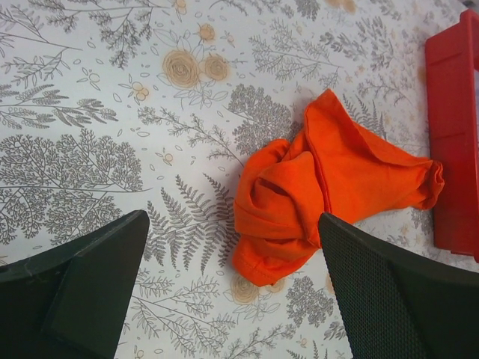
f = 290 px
If you want to line up with the orange cloth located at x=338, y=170, is it a left or a right move?
Answer: right
how far ahead along the gripper direction is the orange cloth
Answer in cm.
Answer: 15.1 centimetres
